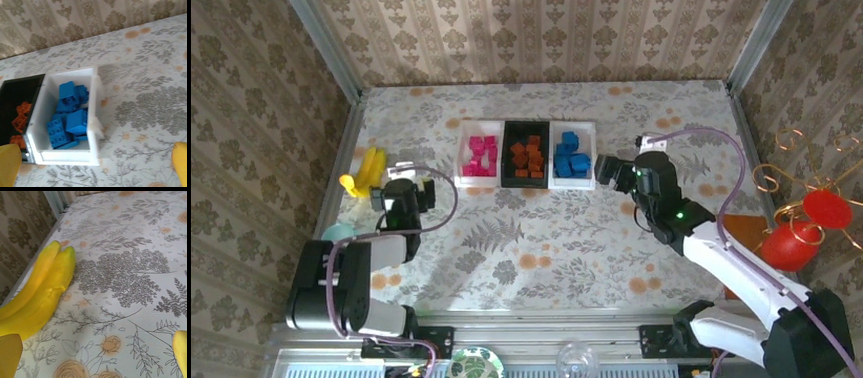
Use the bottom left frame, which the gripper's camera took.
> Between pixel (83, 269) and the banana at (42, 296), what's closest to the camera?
The banana at (42, 296)
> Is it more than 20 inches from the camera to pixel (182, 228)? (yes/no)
No
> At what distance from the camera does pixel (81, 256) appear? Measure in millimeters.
Approximately 270 millimeters
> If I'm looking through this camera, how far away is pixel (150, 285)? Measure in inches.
Approximately 7.8 inches
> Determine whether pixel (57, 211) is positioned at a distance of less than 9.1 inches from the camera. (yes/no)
No
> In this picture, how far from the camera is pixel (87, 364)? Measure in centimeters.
Approximately 15.9 centimeters
